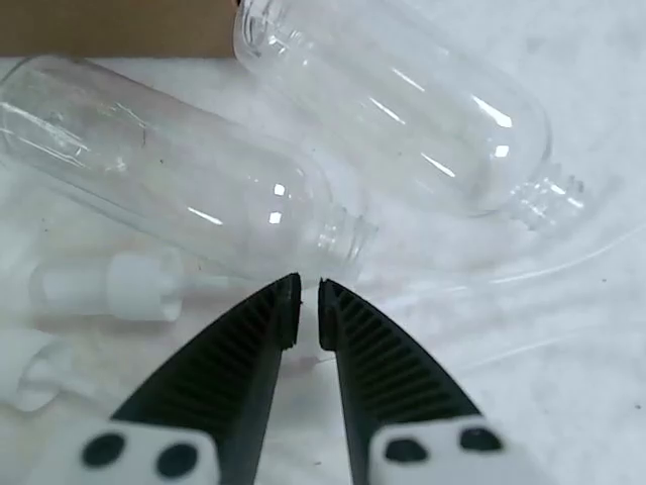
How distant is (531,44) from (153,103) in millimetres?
144

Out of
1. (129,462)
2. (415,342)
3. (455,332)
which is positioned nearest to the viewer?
(129,462)

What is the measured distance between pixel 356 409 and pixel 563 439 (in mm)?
93

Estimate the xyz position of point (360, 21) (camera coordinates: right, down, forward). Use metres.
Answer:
(0.012, -0.085, 0.176)

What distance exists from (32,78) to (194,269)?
98mm

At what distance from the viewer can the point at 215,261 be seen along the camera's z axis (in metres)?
0.161

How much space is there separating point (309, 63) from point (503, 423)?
144 mm

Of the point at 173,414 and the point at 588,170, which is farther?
the point at 588,170

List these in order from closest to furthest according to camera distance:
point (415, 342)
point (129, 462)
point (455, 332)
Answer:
point (129, 462) → point (415, 342) → point (455, 332)

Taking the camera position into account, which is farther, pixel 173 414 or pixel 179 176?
pixel 179 176

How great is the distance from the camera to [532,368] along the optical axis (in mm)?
151

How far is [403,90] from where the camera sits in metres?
0.170

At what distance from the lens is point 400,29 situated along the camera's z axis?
17.5 cm

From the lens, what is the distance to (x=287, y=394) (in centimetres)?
15.1

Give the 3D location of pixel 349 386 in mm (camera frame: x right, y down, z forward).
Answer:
(4, 31, 98)

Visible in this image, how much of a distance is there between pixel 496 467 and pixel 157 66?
17.4cm

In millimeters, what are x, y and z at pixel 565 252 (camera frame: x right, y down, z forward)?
(81, 3, 157)

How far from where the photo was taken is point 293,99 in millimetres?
172

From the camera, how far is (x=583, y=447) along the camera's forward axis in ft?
0.478

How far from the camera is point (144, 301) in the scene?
14.4 cm

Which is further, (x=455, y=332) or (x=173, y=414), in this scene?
(x=455, y=332)

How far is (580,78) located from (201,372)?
0.165m

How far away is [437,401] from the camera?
0.295 ft
